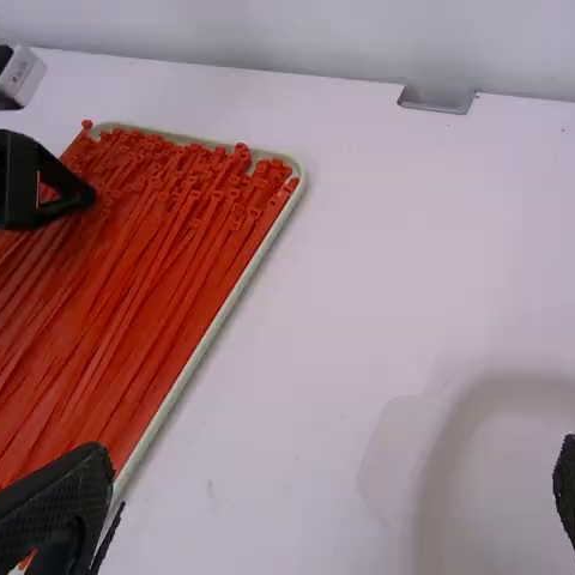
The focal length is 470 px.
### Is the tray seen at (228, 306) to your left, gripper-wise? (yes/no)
yes

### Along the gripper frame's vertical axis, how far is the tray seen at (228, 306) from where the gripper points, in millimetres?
80 mm down

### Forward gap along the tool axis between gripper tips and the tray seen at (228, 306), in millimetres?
223 mm

